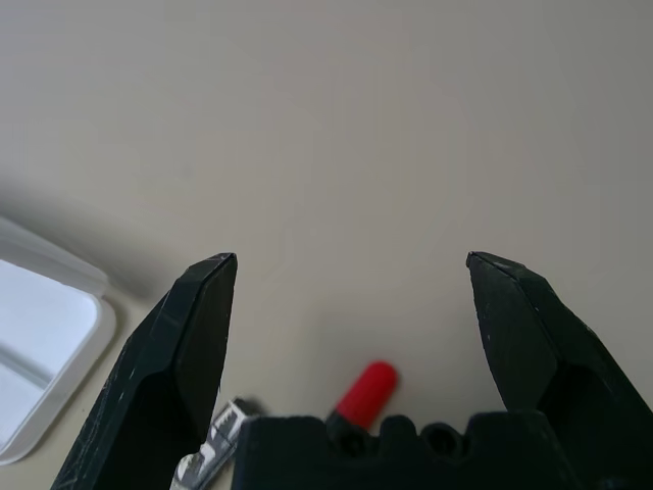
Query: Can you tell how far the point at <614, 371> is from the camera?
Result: 2.9 inches
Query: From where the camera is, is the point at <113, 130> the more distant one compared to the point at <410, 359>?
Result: Yes
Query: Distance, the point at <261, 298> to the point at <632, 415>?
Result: 7.0 inches
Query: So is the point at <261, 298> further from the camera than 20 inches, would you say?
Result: No
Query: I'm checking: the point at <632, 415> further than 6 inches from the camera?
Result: No
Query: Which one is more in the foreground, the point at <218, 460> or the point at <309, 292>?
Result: The point at <218, 460>
